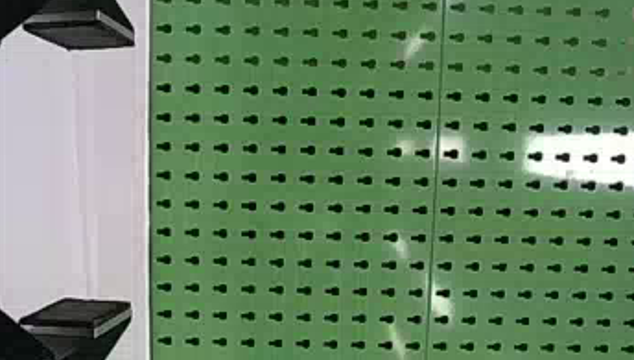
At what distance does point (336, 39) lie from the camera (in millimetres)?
627

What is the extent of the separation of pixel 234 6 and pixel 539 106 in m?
0.51

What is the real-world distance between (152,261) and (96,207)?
0.13m

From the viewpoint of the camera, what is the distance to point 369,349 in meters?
0.71

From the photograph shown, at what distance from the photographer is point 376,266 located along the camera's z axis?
2.275 feet

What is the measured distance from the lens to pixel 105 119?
0.62m

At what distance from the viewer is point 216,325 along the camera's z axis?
27.61 inches

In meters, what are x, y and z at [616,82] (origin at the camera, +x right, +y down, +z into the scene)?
(0.488, -0.159, 0.642)

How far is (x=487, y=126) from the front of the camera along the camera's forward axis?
2.124ft

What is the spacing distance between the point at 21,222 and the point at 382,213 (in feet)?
1.92

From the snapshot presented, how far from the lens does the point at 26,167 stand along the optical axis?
24.43 inches

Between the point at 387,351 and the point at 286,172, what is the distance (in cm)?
36.7

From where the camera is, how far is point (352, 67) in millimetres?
631

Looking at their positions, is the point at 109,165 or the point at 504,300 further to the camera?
the point at 504,300

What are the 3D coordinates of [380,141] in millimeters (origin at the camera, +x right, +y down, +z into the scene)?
(102, -63, 641)

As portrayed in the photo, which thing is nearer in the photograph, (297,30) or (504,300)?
(297,30)

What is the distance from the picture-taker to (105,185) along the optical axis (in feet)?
2.08

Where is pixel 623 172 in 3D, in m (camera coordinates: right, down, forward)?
(0.508, -0.012, 0.656)

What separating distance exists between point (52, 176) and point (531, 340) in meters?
0.86

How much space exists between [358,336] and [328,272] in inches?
5.06
